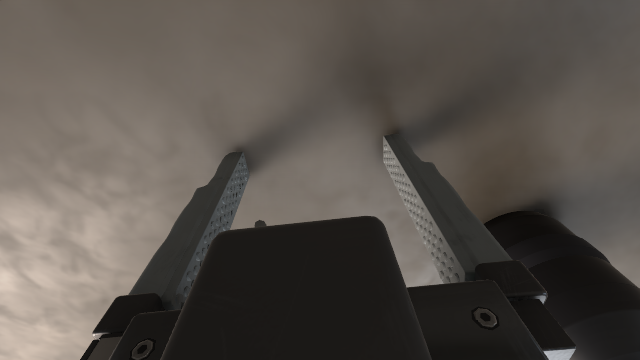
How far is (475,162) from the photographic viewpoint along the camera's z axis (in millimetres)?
173

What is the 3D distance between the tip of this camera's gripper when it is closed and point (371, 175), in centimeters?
3.8

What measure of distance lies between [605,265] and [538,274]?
0.109ft

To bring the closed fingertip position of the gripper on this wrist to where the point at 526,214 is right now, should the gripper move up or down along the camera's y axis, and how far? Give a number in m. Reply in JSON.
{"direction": "down", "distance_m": 0.037}

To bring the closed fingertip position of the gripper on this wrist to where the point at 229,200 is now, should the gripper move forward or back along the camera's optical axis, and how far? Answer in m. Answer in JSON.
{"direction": "back", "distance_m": 0.036}

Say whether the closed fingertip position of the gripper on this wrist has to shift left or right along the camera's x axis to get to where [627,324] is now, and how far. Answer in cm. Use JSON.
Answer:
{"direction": "right", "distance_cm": 13.8}

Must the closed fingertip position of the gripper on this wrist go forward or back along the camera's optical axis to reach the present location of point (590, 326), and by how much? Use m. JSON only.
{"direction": "back", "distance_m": 0.040}

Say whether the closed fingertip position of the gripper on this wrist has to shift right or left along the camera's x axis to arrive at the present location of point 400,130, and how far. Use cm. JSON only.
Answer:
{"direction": "right", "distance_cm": 4.9}

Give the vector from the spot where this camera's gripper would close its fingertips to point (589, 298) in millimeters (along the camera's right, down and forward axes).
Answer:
(130, 70, -34)

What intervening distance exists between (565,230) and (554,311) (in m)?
0.06

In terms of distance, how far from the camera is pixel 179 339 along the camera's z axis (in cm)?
3.4

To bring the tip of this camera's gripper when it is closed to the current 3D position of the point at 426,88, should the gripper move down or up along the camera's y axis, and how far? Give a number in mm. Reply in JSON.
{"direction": "up", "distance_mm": 35}

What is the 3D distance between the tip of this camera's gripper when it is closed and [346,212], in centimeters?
4.6

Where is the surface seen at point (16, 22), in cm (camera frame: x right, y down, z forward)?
(-14.0, -7.3, 13.1)

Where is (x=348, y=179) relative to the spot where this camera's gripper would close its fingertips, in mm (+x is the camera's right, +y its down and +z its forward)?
(21, 14, 9)

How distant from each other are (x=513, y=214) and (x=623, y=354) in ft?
0.28

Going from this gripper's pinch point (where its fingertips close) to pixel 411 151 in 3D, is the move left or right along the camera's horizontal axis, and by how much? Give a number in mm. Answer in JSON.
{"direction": "right", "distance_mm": 49}

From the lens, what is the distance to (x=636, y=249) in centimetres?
21.3

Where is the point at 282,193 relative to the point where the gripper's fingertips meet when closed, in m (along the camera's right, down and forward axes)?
(-0.021, 0.023, 0.012)

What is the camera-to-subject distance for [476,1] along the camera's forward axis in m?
0.13
